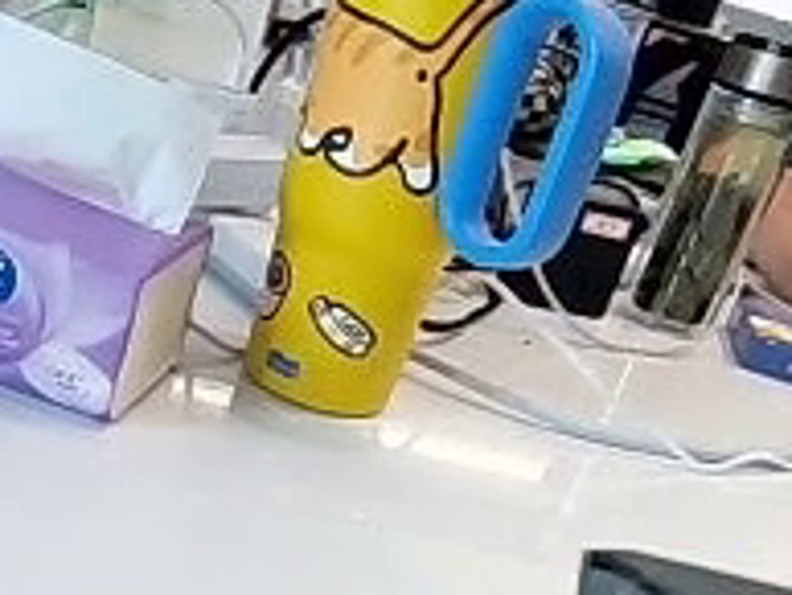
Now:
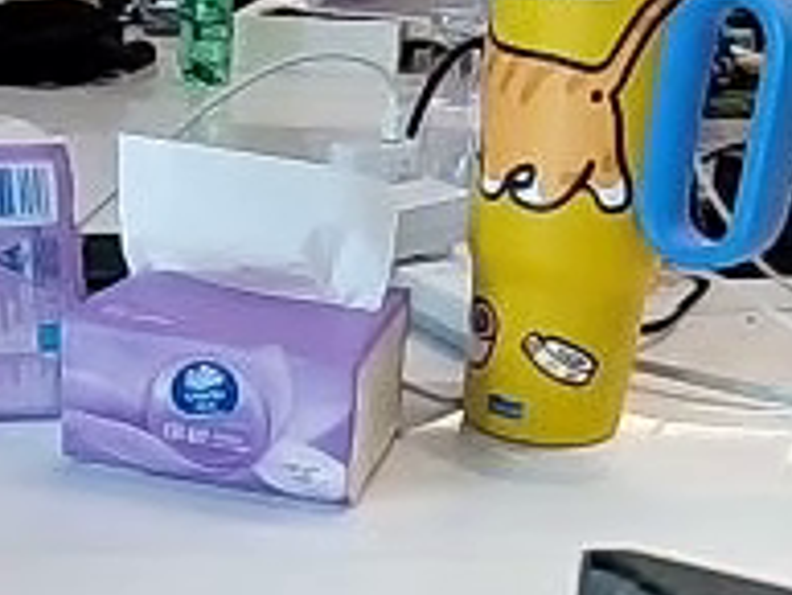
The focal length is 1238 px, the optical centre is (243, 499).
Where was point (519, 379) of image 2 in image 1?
[300, 339]
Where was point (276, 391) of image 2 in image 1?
[55, 291]
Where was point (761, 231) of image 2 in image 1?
[545, 239]
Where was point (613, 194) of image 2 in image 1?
[419, 176]
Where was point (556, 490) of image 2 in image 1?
[318, 453]
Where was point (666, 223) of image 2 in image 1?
[463, 216]
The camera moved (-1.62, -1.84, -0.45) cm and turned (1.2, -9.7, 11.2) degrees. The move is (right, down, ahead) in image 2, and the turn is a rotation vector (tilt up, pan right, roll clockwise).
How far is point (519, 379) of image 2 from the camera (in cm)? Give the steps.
Match in image 1: (300, 339)
Lens distortion: small
Without the rotation = (300, 339) rotated by (-1.2, 9.7, -11.2) degrees = (481, 333)
Parallax in y = 333 - 379 = -46 px
Pixels from centre = 333 - 499 = -166 px
Depth = (focal length * move down - pixels from centre * move ahead) / parallax = (1238 * (-1.84) - (-166) * (-0.45)) / (-46) = (-2277.92 - 74.7) / (-46) = -2352.62 / (-46) = 51.1 cm
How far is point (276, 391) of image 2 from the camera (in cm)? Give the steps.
Match in image 1: (55, 291)
Lens distortion: small
Without the rotation = (55, 291) rotated by (-1.2, 9.7, -11.2) degrees = (231, 340)
Parallax in y = 340 - 391 = -51 px
Pixels from centre = 340 - 499 = -159 px
Depth = (focal length * move down - pixels from centre * move ahead) / parallax = (1238 * (-1.84) - (-159) * (-0.45)) / (-51) = (-2277.92 - 71.55) / (-51) = -2349.47 / (-51) = 46.1 cm
